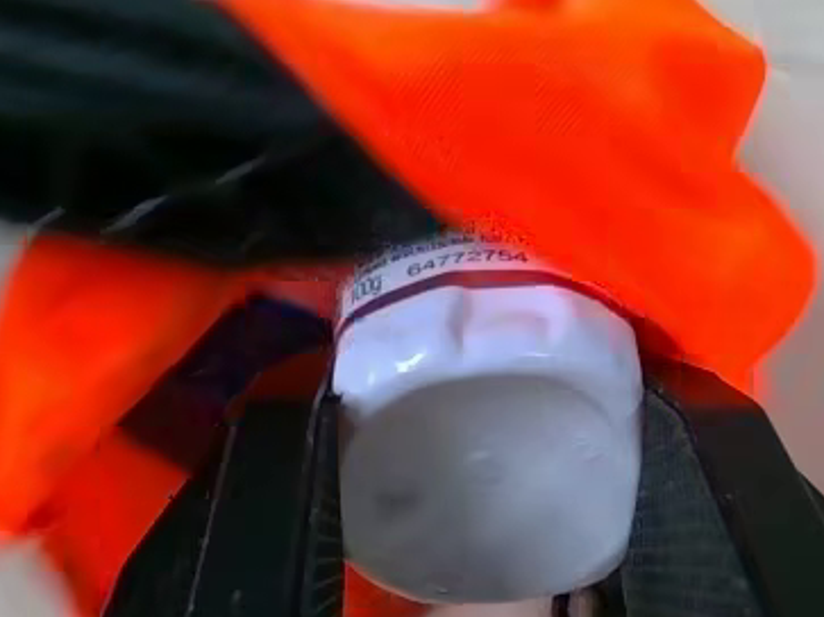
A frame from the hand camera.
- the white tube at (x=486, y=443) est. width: 2.6 cm
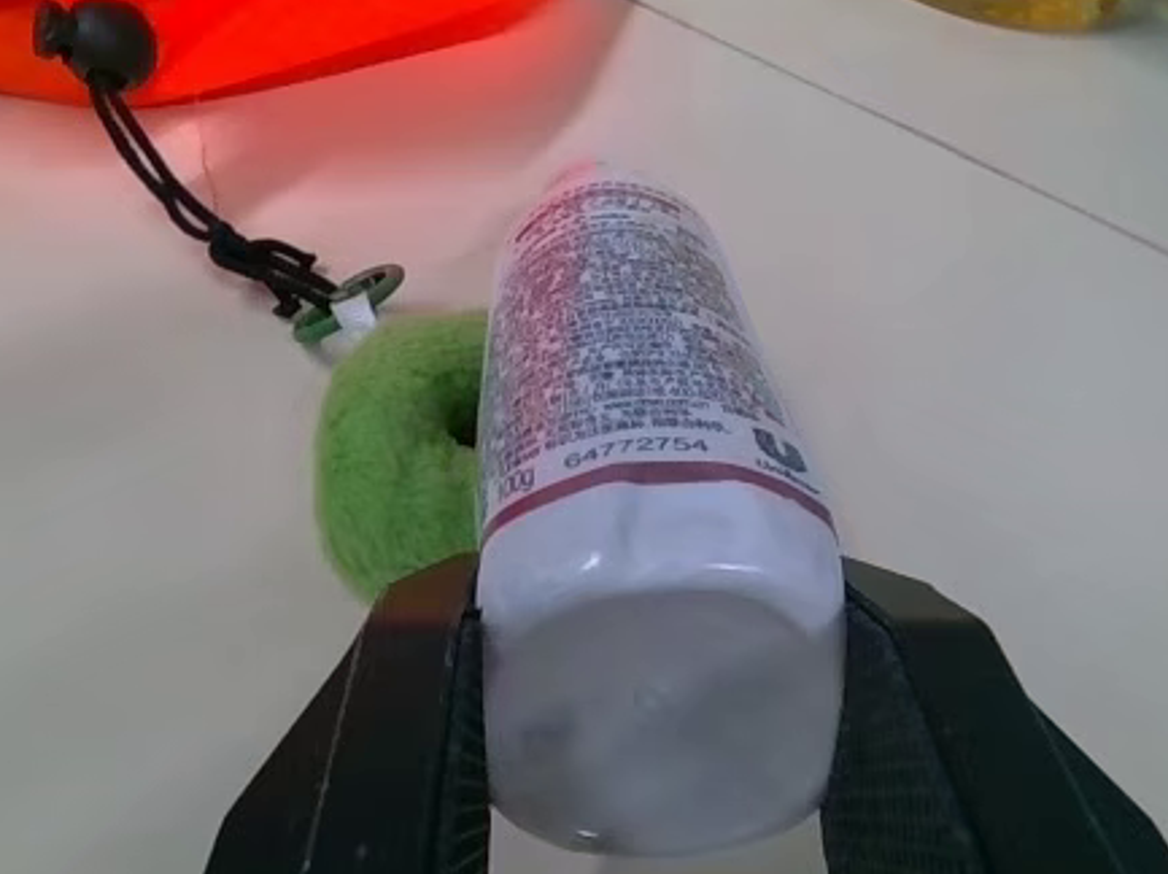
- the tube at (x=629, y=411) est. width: 2.8 cm
